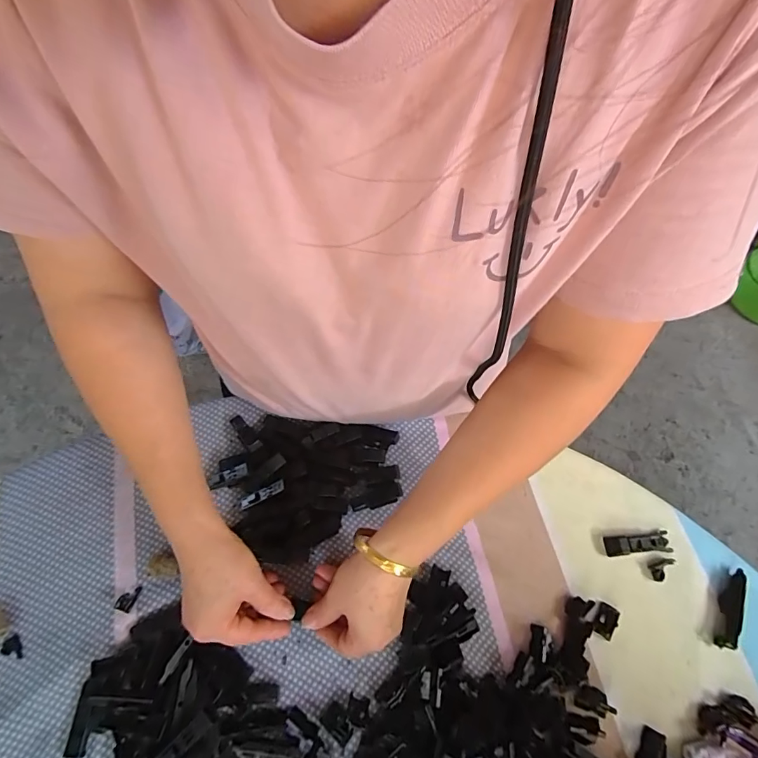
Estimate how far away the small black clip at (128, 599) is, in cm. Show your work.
Edge pixels: (140, 585), (123, 612)
Actual span ≈ 2.9 cm
Span in the image = √((140 − 123)² + (612 − 585)²) = 32 px
Focal length ≈ 440 px
Distance from the camera = focal length × actual span / span in the image = 440 × 2.9 / 32 = 39.9 cm
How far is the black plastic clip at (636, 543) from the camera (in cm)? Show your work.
Edge pixels: (602, 546), (669, 541)
Actual span ≈ 6.5 cm
Span in the image = √((669 − 602)² + (546 − 541)²) = 67 px
Distance from the camera = focal length × actual span / span in the image = 440 × 6.5 / 67 = 42.7 cm
